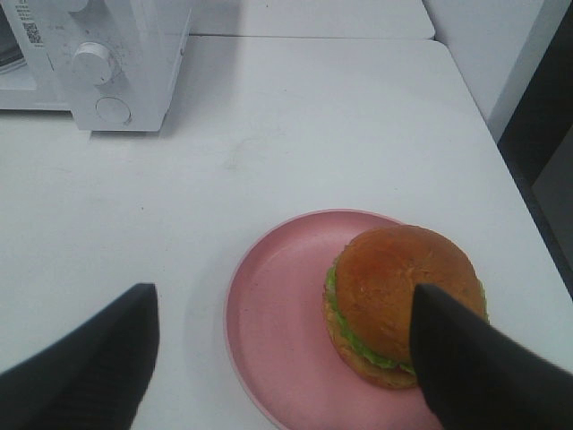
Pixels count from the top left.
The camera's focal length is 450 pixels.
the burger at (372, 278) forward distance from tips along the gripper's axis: 16.2 cm
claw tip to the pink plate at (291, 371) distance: 25.0 cm
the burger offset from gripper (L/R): right: 6.2 cm
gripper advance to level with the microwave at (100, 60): 35.0 cm
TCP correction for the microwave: left: 17.0 cm, then up: 4.1 cm
